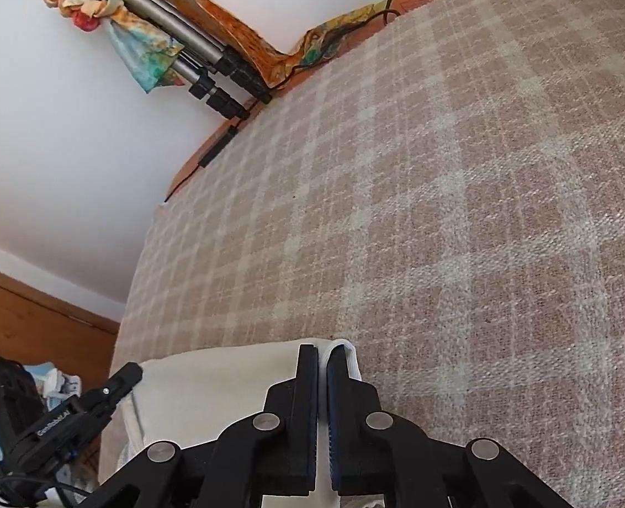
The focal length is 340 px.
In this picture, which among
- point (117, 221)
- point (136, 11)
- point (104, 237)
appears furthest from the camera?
point (104, 237)

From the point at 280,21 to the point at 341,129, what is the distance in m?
0.211

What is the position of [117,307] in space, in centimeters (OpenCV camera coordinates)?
(-99.8, 26.5, 152.1)

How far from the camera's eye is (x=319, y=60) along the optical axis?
288mm

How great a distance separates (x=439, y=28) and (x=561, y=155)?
0.479 feet

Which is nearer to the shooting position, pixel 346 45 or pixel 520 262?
pixel 520 262

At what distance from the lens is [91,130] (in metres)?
0.478

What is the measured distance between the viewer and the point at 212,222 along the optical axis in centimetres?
30.3

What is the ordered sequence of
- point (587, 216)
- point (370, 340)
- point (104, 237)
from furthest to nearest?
point (104, 237), point (370, 340), point (587, 216)

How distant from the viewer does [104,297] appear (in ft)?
4.833

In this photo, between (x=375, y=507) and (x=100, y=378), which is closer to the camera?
(x=375, y=507)

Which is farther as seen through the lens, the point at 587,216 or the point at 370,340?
the point at 370,340

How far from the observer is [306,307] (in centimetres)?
16.5

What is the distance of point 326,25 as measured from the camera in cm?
29.7

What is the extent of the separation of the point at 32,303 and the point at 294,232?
1620mm

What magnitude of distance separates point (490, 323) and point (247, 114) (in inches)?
14.02

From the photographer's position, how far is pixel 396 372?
0.380 ft

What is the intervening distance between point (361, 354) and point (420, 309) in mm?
30

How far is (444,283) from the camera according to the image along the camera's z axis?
0.117 metres

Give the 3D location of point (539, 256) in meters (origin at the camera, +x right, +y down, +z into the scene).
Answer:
(0.074, 0.000, 0.094)

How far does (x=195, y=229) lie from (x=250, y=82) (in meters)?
0.167

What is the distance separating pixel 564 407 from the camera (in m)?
0.069

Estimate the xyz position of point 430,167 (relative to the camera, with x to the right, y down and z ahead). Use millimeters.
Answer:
(53, -39, 144)
